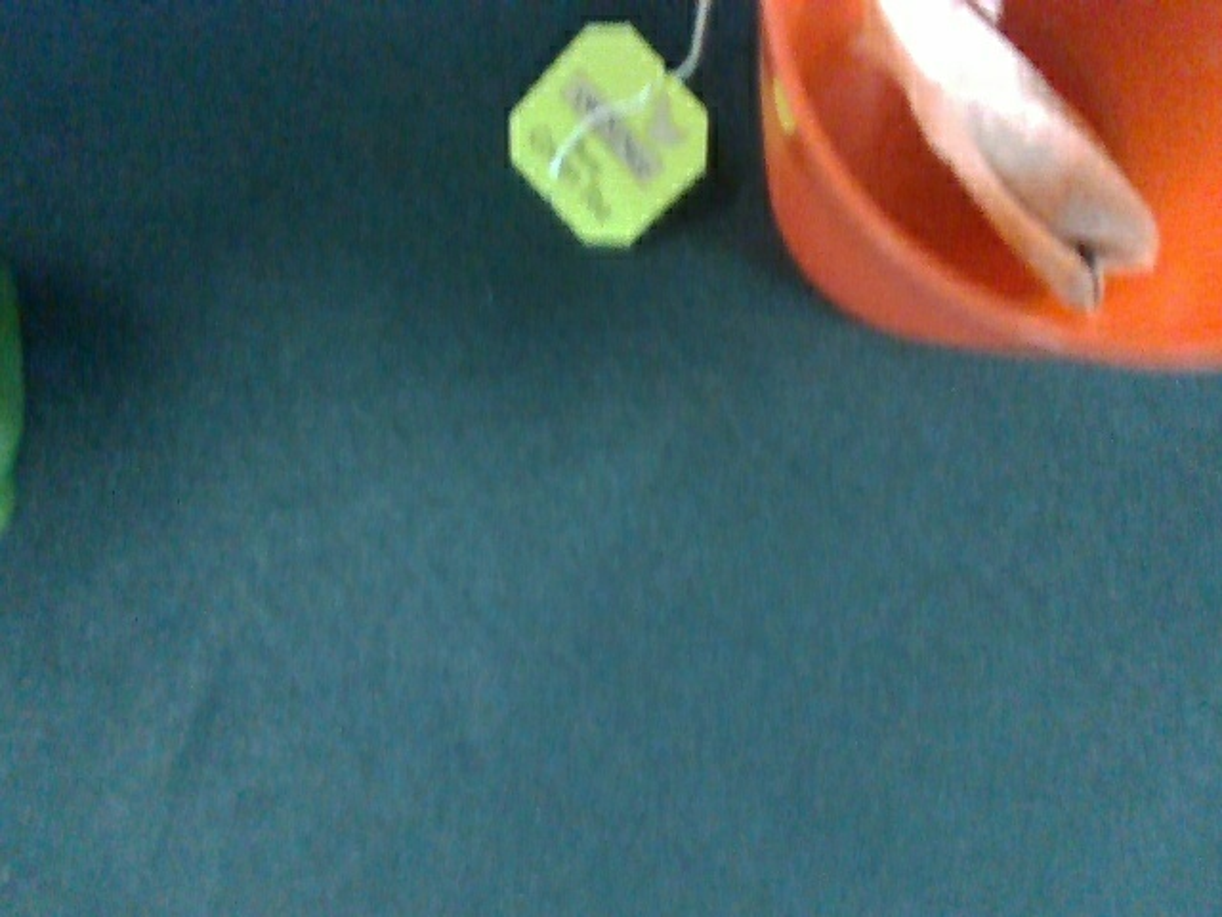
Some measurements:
> For a 0.6 inches opening, is the pale yellow tag at (x=608, y=134) narrow enough? (yes/no)
no
> What's the depth to the pale yellow tag at (x=608, y=134)?
7.3 inches
